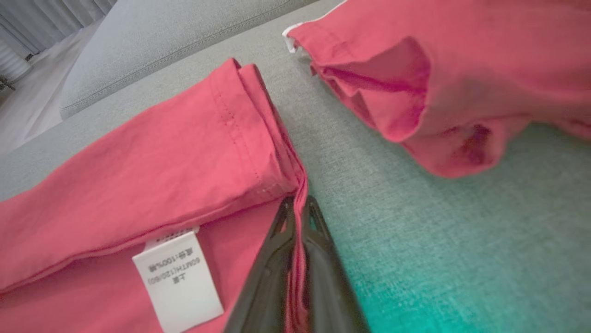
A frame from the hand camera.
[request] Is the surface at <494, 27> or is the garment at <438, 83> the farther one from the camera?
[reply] the surface at <494, 27>
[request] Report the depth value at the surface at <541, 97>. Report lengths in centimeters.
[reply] 6.4 cm
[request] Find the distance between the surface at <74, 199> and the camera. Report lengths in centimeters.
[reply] 11.6 cm
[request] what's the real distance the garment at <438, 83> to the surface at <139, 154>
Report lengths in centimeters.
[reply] 13.7 cm
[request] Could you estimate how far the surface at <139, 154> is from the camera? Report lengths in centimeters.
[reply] 12.0 cm
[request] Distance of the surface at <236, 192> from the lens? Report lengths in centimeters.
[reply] 9.7 cm
